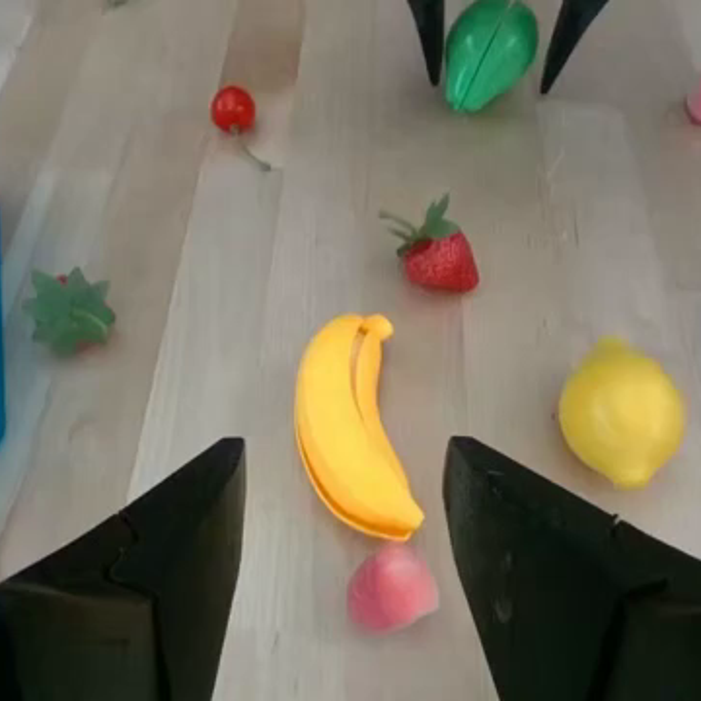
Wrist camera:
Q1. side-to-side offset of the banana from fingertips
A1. right: 0.5 inches

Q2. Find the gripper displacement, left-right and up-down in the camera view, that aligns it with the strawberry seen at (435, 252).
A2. right: 2.1 inches and up: 0.1 inches

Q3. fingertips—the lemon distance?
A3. 6.3 inches

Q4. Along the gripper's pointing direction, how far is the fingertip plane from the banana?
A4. 4.2 inches

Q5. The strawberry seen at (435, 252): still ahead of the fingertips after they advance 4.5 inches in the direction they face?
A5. yes

